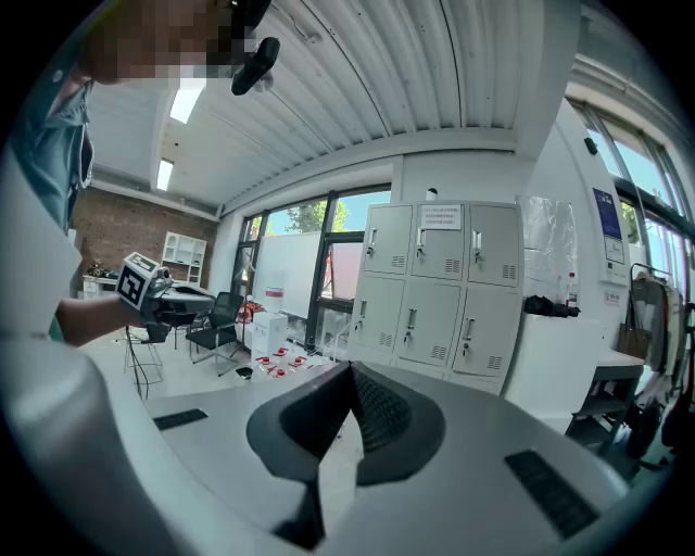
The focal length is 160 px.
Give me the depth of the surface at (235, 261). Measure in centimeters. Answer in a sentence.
The camera is separated from the surface at (235, 261) by 373.4 centimeters.

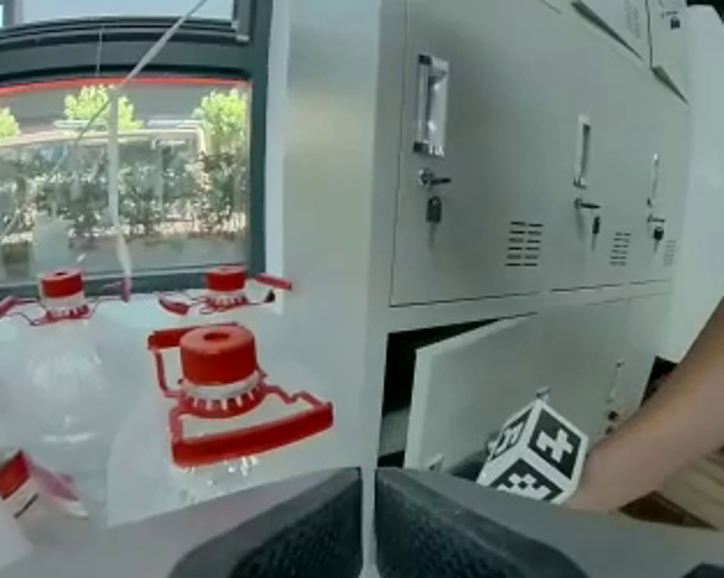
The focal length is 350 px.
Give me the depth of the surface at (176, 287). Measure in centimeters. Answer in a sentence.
The camera is separated from the surface at (176, 287) by 102.5 centimeters.

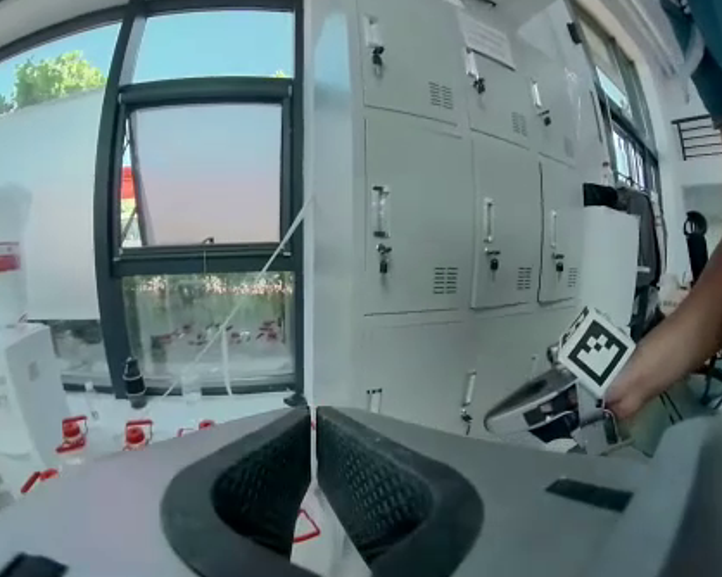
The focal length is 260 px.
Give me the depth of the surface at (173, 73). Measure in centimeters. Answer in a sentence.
The camera is separated from the surface at (173, 73) by 91.6 centimeters.

